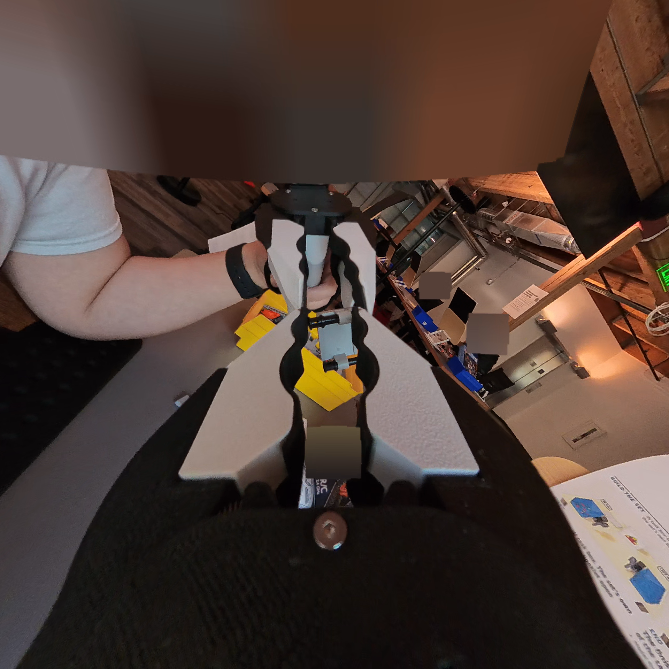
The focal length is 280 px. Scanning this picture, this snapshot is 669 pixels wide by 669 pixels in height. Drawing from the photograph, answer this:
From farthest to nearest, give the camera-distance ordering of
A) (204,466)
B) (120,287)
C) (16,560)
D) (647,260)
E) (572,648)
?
(647,260) > (120,287) > (16,560) > (204,466) > (572,648)

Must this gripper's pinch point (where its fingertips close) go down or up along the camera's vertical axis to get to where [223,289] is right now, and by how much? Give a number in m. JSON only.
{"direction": "up", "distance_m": 0.040}

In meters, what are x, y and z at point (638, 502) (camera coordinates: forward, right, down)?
(0.359, 0.388, 0.215)

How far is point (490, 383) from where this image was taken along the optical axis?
2.682 meters

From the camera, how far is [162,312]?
1.088 ft

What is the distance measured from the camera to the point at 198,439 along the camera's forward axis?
0.071 metres

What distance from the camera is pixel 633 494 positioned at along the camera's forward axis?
1.199 feet

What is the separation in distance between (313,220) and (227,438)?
0.208 m

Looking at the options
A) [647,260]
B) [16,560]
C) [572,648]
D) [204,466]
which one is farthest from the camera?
[647,260]

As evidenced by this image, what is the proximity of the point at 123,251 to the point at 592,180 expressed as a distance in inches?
145.20

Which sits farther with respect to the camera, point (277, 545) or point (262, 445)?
point (262, 445)

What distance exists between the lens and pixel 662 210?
2.510 meters

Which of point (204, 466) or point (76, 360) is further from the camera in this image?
point (76, 360)

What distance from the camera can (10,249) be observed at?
0.269 meters

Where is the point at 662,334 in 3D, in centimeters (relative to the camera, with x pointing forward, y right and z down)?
(362.7, 424.0, -0.2)

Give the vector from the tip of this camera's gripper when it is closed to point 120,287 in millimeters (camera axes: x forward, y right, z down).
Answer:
(168, -244, -40)

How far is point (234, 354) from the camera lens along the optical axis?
56.1 centimetres

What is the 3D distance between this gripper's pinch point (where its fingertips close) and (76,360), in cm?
34.6

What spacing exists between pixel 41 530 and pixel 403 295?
356.3 cm

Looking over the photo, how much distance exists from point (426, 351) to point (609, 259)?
7.636 feet

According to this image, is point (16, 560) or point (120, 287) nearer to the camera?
point (16, 560)

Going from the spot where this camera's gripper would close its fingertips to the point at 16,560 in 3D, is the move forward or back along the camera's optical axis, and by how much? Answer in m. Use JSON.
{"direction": "forward", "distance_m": 0.065}

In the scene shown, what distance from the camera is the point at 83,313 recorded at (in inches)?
12.47

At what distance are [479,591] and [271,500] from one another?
0.038m

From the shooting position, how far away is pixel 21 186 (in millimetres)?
222

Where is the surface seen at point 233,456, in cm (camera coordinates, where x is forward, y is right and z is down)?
(6.7, -2.4, 2.9)
